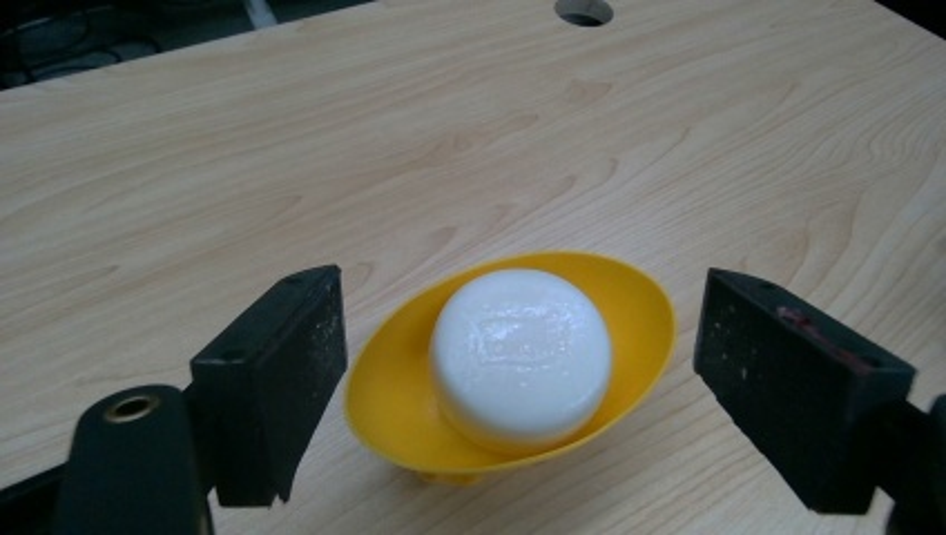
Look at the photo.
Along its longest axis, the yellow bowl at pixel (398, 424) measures 0.126 m.
